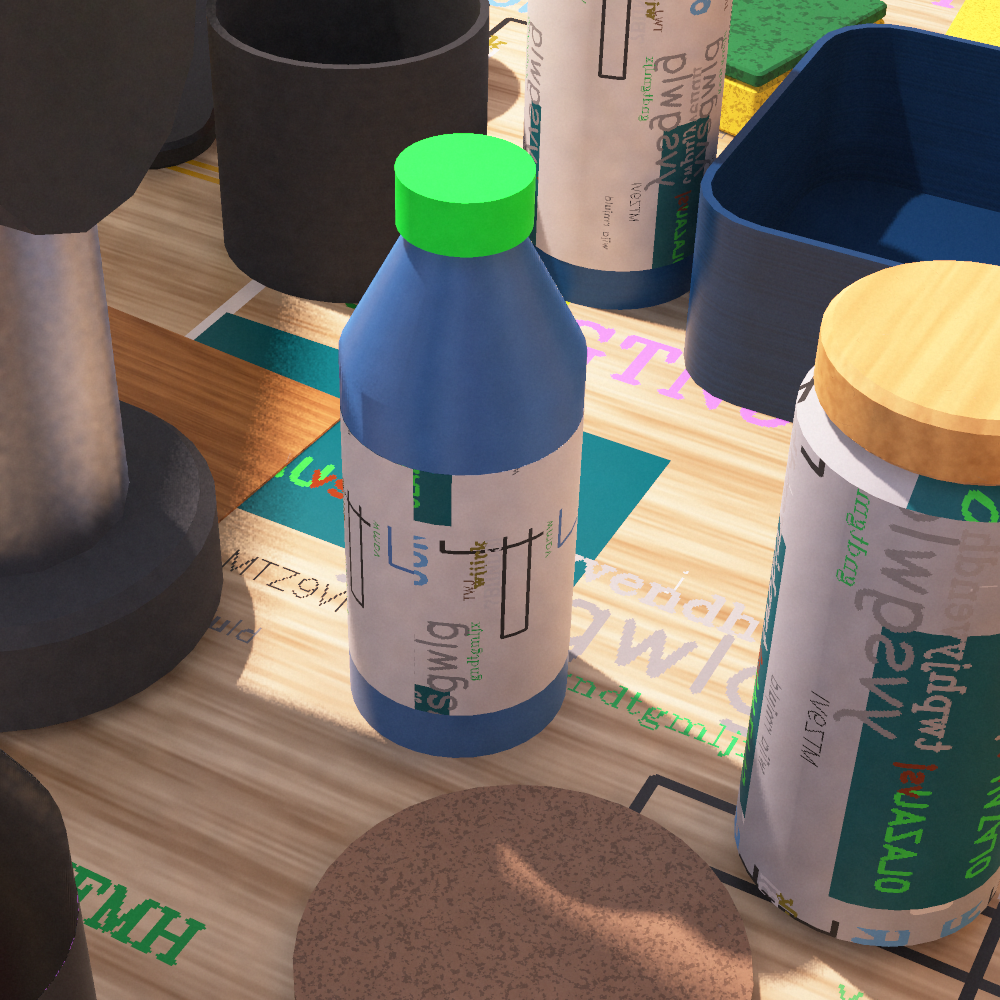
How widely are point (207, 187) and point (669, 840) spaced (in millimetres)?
342

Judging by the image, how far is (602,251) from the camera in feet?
2.058

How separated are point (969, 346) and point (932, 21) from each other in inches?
19.62

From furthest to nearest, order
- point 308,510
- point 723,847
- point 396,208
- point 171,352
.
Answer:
point 171,352 > point 308,510 > point 723,847 > point 396,208

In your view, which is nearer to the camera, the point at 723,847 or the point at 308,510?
the point at 723,847

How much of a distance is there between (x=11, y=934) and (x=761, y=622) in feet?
0.882

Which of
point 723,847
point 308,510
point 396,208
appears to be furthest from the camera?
point 308,510

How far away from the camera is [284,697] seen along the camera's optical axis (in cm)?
49.7

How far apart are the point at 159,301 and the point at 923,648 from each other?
342 millimetres

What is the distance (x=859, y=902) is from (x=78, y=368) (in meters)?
0.217

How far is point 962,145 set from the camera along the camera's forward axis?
68.2 centimetres

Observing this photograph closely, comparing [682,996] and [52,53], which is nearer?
[52,53]

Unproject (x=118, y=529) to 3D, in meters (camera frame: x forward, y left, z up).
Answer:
(0.492, 0.097, -0.008)

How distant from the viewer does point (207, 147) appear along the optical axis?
715 mm

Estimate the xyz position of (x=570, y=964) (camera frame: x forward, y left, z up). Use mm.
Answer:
(428, -16, -103)

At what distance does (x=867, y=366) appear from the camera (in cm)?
35.7

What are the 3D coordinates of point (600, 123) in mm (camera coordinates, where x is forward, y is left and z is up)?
(599, -31, 117)

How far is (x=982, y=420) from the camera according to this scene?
0.345 m

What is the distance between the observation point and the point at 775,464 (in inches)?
22.74

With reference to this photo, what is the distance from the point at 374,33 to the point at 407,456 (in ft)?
0.964

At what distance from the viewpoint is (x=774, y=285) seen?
569 mm

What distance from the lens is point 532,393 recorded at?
419 millimetres
